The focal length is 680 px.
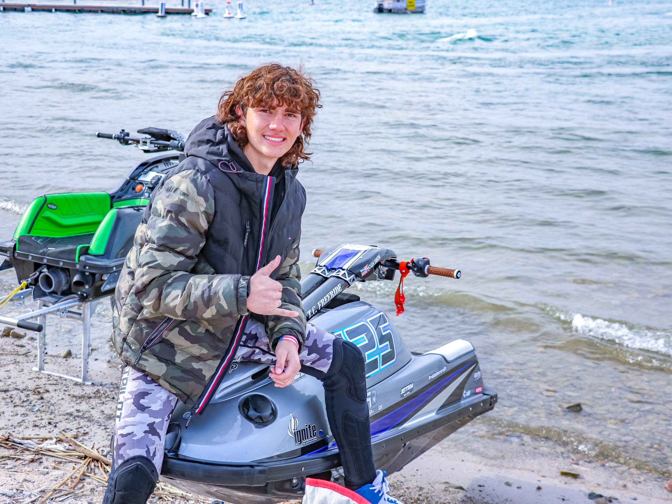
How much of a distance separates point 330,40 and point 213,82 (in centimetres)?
1772

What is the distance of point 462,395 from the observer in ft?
11.0

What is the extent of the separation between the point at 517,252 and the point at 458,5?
73247mm

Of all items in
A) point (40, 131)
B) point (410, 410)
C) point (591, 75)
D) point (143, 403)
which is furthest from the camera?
point (591, 75)

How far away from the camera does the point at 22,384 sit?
13.0ft

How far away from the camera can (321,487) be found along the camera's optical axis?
2.22 metres

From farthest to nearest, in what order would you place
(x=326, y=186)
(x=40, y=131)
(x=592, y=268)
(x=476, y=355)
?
(x=40, y=131) > (x=326, y=186) > (x=592, y=268) > (x=476, y=355)

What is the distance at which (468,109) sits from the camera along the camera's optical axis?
16.2 metres

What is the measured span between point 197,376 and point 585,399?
3225mm

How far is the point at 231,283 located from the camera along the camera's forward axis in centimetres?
193

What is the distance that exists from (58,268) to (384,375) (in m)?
1.98

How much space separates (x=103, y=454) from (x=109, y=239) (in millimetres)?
1178

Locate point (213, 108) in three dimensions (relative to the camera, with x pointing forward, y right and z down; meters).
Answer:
(16.17, -2.90, -3.41)

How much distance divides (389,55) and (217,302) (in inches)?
1164

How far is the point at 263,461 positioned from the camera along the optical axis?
2.35m

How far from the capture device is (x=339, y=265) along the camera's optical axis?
9.92 ft

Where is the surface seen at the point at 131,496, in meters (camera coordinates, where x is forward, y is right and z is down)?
(1.93, -0.58, 0.70)

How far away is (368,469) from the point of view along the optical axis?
242 centimetres

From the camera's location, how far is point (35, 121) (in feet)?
46.5

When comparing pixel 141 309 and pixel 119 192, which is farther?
pixel 119 192

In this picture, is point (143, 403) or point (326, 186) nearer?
point (143, 403)

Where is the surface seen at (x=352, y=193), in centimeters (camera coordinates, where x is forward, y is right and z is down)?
(977, 24, -84)

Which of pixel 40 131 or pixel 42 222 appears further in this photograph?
pixel 40 131
